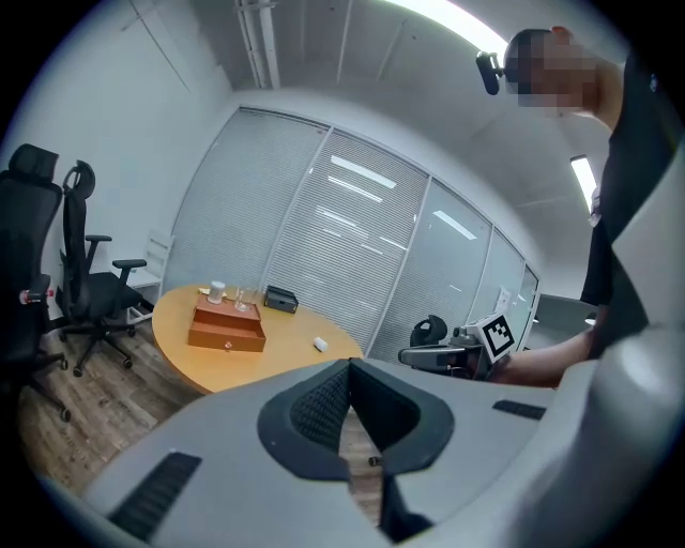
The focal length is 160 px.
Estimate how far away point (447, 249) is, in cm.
150.6
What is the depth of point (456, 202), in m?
1.502
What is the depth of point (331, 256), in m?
1.341
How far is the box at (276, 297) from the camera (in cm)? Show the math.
Actual span ≈ 21.3 cm
Opposite edges: (264, 294), (297, 304)
Span in pixels = √((297 − 264)² + (304 − 294)²) = 34 px
Distance = focal length × actual span ÷ span in pixels = 160 × 21.3 ÷ 34 = 100.2 cm
